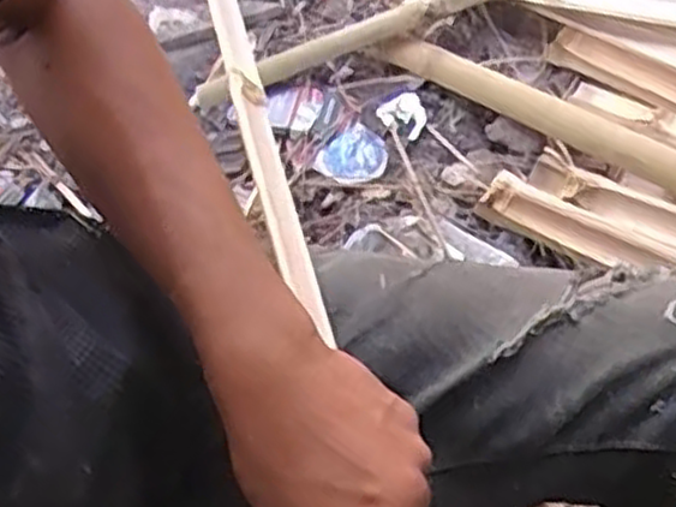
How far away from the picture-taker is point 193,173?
1.456ft

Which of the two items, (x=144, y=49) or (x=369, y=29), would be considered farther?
(x=369, y=29)

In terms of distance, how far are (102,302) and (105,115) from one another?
0.09 meters

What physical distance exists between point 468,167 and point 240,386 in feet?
1.64

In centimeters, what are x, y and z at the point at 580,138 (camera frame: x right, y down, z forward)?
(22.3, -10.6, 81.2)

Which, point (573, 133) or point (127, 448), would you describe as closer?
point (127, 448)

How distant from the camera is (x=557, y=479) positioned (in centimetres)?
46.8

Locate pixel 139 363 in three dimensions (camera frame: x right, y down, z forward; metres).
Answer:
(-0.096, 0.053, 0.435)

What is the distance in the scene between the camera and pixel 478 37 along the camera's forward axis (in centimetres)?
92.4

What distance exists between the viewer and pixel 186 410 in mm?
463

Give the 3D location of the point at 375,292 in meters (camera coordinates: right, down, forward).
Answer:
(0.021, 0.022, 0.504)

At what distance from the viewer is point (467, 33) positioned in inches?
36.73

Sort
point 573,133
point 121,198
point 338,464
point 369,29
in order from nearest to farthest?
point 338,464, point 121,198, point 573,133, point 369,29

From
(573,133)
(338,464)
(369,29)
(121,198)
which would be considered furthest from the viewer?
(369,29)

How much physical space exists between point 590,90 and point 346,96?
0.24 meters

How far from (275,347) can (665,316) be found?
0.20 m

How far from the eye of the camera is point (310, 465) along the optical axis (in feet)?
1.30

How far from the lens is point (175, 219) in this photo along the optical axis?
0.43m

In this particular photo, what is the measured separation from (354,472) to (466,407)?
0.316ft

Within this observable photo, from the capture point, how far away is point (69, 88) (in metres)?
0.45

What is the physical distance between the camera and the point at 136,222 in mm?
434

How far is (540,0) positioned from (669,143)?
21.0cm

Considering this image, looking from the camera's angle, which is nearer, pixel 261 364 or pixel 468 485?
pixel 261 364
